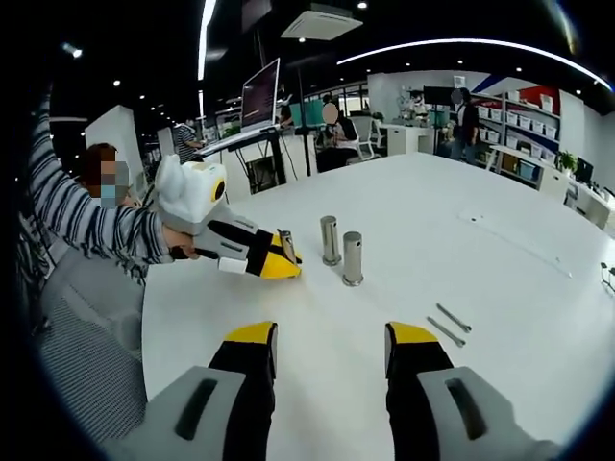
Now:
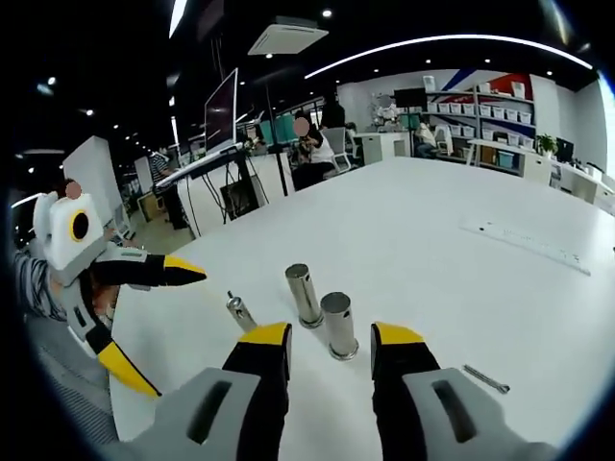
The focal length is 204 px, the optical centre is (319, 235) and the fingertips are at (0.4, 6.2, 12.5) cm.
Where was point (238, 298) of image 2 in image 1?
[287, 231]
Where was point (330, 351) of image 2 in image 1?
[343, 280]
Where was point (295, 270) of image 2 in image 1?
[327, 219]
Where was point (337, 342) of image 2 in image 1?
[349, 272]
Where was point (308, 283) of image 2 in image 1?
[335, 230]
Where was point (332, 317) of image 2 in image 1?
[348, 247]
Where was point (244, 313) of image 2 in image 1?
[290, 243]
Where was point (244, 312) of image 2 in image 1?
[290, 242]
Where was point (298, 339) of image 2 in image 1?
[321, 273]
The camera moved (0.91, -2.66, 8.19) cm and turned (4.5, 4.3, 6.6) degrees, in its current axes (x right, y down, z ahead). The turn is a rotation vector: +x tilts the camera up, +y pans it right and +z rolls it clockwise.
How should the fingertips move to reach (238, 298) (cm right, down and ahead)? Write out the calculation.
In image 1: (287, 231)
Lens distortion: too large to triangulate
Estimated depth ≈ 14.1 cm
Right of the camera ≈ -6.1 cm
Down from the camera ≈ 4.8 cm
Offset = (right, down, depth) − fingertips = (-6.1, 4.8, 14.1) − (0.4, 6.2, 12.5) = (-6.5, -1.4, 1.6) cm
Between the fingers? no
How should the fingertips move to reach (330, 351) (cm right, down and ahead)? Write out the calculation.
In image 1: (343, 280)
Lens distortion: too large to triangulate
Estimated depth ≈ 15.2 cm
Right of the camera ≈ 0.9 cm
Down from the camera ≈ 9.8 cm
Offset = (right, down, depth) − fingertips = (0.9, 9.8, 15.2) − (0.4, 6.2, 12.5) = (0.5, 3.6, 2.7) cm
Between the fingers? no
